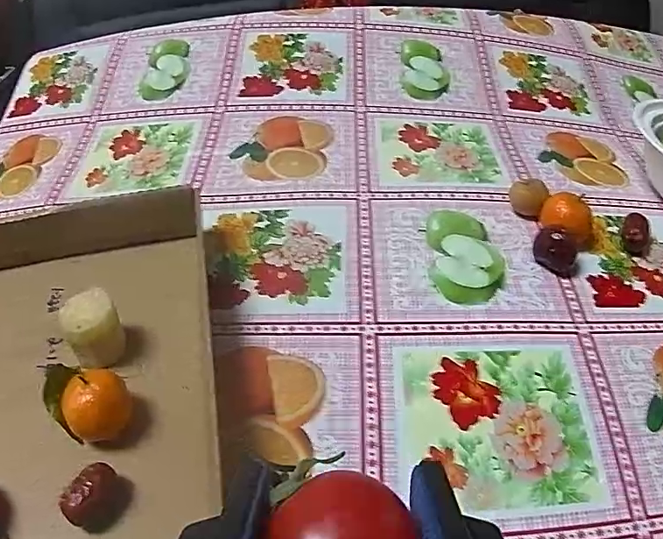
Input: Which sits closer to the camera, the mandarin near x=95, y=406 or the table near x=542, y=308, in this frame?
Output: mandarin
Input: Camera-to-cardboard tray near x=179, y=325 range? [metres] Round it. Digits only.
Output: 0.29
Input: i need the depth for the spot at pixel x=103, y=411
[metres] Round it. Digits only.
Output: 0.22
